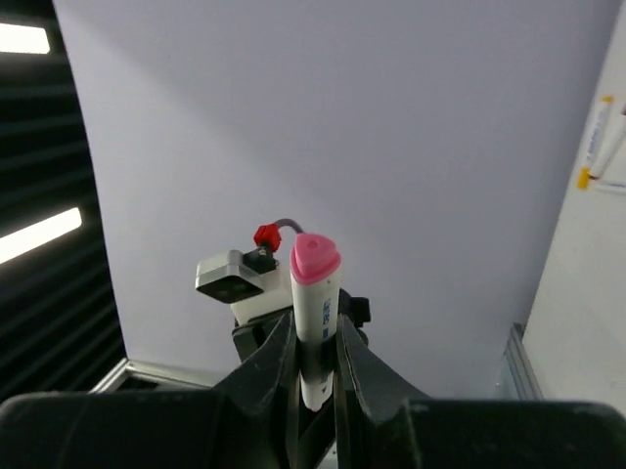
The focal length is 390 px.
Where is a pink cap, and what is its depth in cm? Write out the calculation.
Pixel: (314, 258)
Edges: (290, 258), (340, 258)
Size in the image = 340 - 290 = 50 px
Real size: about 1.4 cm
Distance = focal length * real size / size in the image = 390 * 1.4 / 50 = 10.9 cm
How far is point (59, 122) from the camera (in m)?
2.052
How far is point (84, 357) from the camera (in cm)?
235.8
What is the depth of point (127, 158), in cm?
77.6
